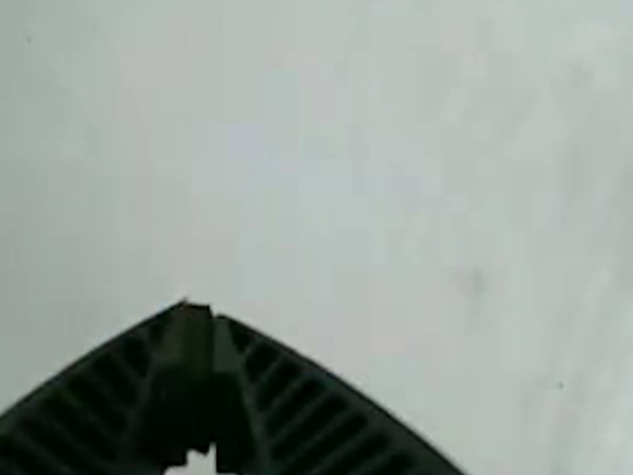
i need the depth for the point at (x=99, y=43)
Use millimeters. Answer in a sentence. From where the picture was taken, the point at (x=99, y=43) is about 240 mm away.
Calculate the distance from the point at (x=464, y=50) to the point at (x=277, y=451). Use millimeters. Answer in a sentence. The distance from the point at (x=464, y=50) to the point at (x=277, y=451) is 145 mm.
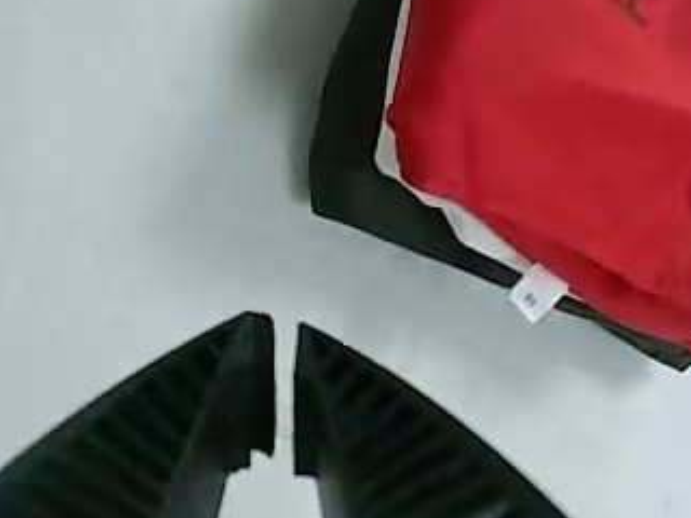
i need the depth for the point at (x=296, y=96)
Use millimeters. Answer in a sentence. From where the picture was taken, the point at (x=296, y=96) is about 343 mm away.
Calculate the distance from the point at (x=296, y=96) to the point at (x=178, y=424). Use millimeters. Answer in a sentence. The distance from the point at (x=296, y=96) to the point at (x=178, y=424) is 243 mm.
